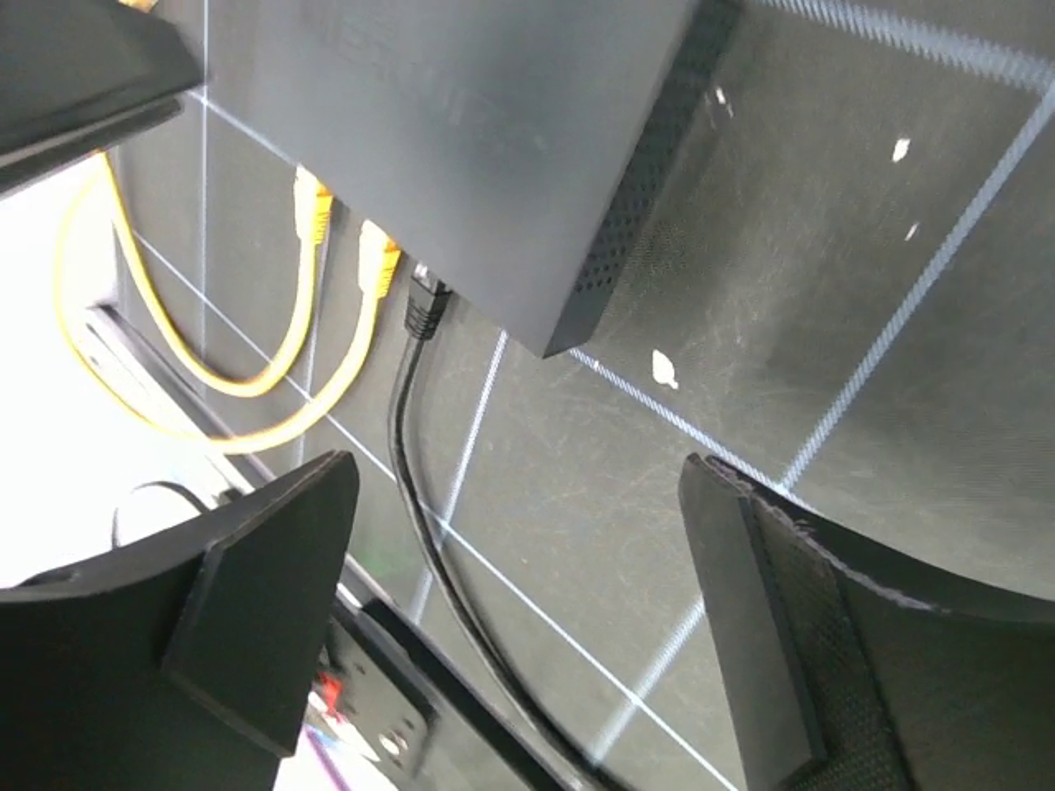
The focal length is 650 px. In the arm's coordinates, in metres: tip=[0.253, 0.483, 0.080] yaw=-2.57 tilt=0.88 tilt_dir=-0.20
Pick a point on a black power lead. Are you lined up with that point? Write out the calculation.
Black power lead: pixel (431, 297)
Going straight down, the gripper lands at: (659, 406)
Error right in the picture: about -0.079 m
Error up in the picture: about 0.026 m
Picture right, in the arm's axes = (cos(yaw), sin(yaw)) = (cos(-2.57), sin(-2.57)) = (-0.841, -0.541)
Picture up, in the arm's axes = (-sin(yaw), cos(yaw)) = (0.541, -0.841)
Move = error right * picture right + error up * picture up = -0.079 * (-0.841, -0.541) + 0.026 * (0.541, -0.841) = (0.081, 0.021) m
Goal = tip + move = (0.253, 0.483) + (0.081, 0.021) = (0.334, 0.504) m
Distance to move = sqrt(0.081^2 + 0.021^2) = 0.084 m
Lined up (within 0.02 m)? 0.084 >= 0.02, so no
